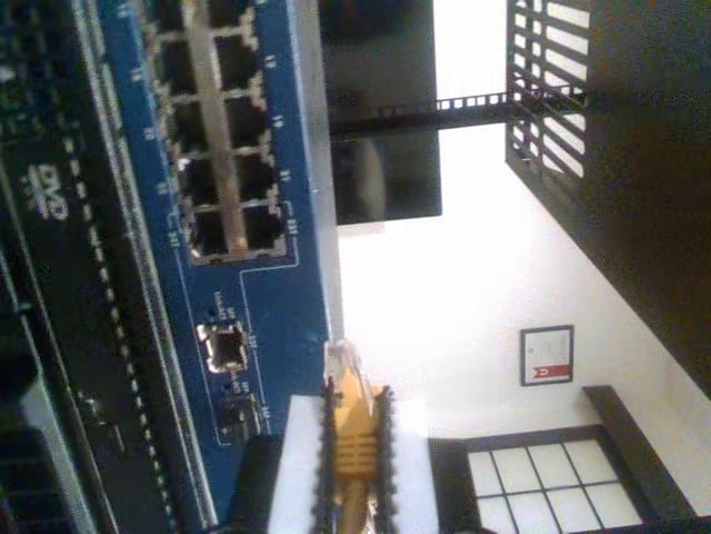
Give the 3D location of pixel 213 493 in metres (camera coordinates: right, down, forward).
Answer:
(-0.048, 0.073, 0.217)

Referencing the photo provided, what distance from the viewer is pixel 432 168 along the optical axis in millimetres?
2828

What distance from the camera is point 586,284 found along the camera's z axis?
10.800 feet

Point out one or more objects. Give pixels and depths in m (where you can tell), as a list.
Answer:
- single silver port [222, 345]: 0.193 m
- yellow-orange cable [352, 428]

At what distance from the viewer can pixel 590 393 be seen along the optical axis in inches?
145.66

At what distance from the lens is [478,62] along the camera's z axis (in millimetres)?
2769

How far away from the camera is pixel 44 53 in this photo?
0.15m

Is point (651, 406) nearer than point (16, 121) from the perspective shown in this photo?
No

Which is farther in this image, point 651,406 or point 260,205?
point 651,406

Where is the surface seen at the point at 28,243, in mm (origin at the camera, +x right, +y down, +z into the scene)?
(-80, -5, 163)

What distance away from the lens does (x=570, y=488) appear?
3093mm

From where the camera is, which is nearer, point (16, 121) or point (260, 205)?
point (16, 121)

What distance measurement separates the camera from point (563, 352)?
362.6 centimetres

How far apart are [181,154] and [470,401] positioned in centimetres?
356.7

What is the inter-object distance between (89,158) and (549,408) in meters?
3.78

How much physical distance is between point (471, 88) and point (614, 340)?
1582 millimetres

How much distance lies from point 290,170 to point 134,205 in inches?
1.56

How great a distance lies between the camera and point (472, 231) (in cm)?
306.5
